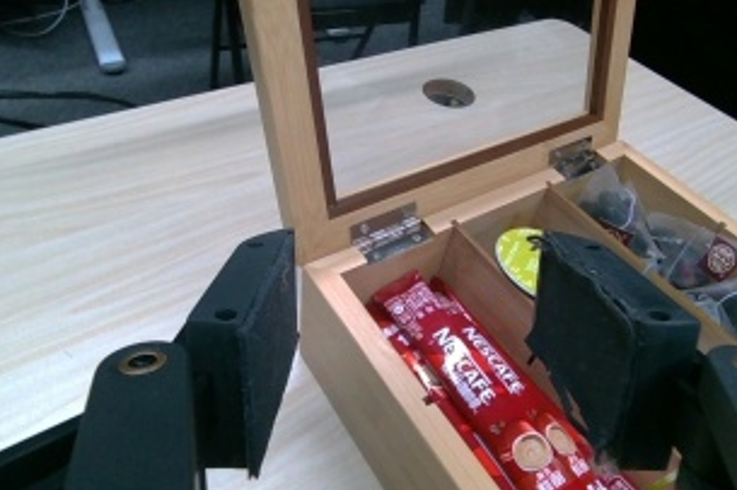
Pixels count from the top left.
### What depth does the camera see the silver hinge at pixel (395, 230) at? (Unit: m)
0.253 m.

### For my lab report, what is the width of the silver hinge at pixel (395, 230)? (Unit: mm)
19 mm.

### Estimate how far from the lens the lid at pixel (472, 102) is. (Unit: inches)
10.6 in.

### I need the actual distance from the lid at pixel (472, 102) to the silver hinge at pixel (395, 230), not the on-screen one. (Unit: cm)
7.9 cm.

